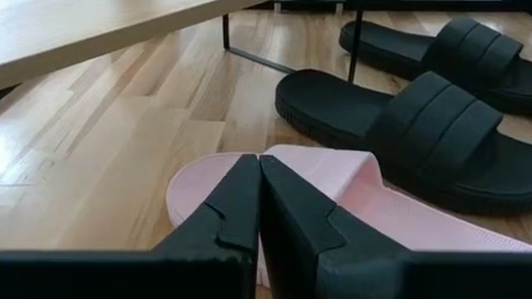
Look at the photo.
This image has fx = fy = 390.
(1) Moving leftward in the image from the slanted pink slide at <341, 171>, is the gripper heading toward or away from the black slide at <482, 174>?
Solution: away from
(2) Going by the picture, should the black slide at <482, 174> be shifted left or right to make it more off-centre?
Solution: right
